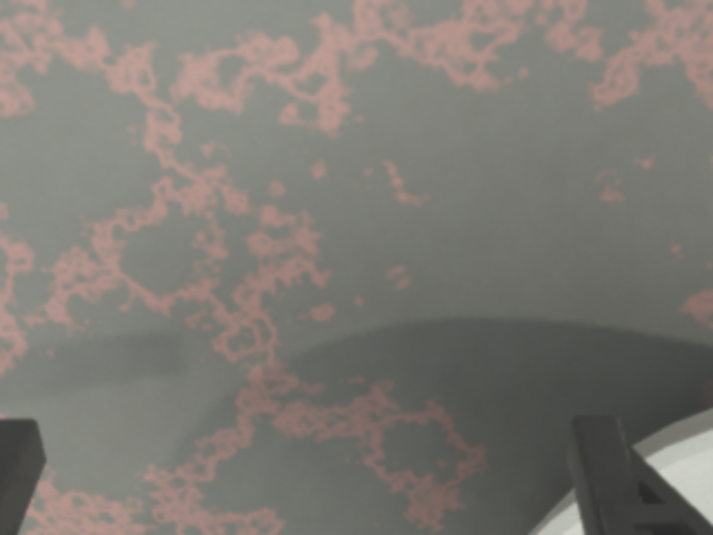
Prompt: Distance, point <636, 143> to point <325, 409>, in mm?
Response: approx 66 millimetres

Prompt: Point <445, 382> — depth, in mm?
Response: Maybe 170 millimetres.

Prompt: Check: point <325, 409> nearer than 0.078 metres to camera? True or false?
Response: false

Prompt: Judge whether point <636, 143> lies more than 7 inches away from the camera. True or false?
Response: false

